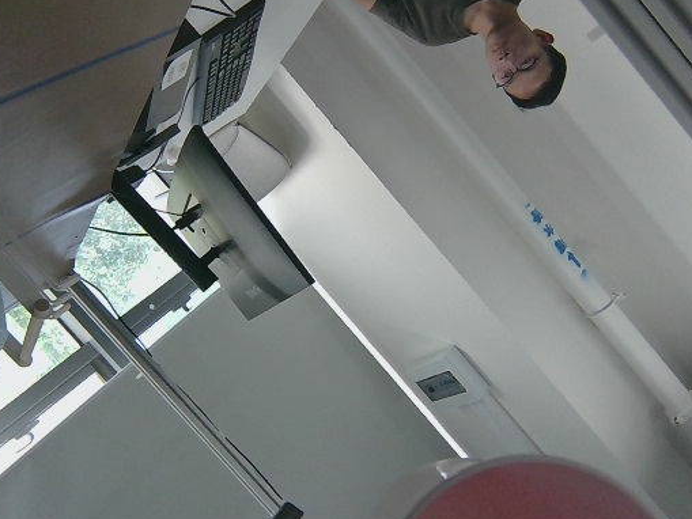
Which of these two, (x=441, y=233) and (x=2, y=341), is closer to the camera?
(x=2, y=341)

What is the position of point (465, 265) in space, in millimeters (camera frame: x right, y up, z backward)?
(459, -24, -2440)

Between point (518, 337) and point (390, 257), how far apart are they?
1.930ft

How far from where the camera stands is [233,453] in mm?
1341

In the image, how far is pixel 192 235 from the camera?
1.34m

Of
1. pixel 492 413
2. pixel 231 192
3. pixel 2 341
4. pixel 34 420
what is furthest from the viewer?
pixel 492 413

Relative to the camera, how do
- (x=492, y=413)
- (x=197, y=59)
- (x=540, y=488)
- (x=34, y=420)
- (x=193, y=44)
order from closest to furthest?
(x=540, y=488), (x=193, y=44), (x=197, y=59), (x=34, y=420), (x=492, y=413)

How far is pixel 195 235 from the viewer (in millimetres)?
1320

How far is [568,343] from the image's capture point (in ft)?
8.36

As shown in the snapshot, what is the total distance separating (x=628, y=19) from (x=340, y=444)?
99.46 inches

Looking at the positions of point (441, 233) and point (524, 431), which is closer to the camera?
point (441, 233)

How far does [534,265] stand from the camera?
8.480 ft

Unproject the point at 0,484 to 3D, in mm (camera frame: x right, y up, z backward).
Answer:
(-1187, -774, -2124)

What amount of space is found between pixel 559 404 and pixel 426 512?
2482 mm

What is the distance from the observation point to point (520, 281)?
2.52m

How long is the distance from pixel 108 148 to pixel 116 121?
0.08 m

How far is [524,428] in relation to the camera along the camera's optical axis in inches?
106.69

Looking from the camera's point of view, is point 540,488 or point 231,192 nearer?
point 540,488

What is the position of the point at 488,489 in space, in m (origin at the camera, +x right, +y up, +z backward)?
(0.047, -0.077, -0.211)

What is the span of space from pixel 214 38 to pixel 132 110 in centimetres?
32.2

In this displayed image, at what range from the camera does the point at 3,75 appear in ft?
1.82

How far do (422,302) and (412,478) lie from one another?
2421 mm

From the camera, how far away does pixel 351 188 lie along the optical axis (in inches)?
98.45
